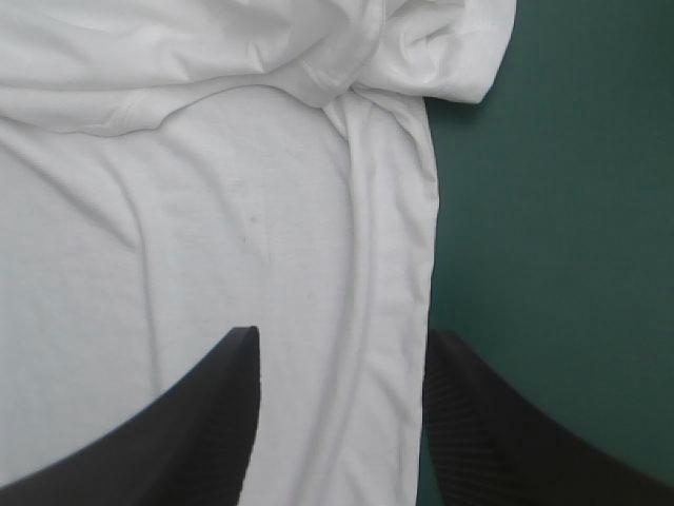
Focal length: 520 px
Operator: does the gripper need to shift right to line up with the white T-shirt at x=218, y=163
Robot: No
Operator: How far ahead of your fingertips is the white T-shirt, counting only the way the gripper faces? Say it as you would aloud.
Robot: Two hundred thirty-two millimetres
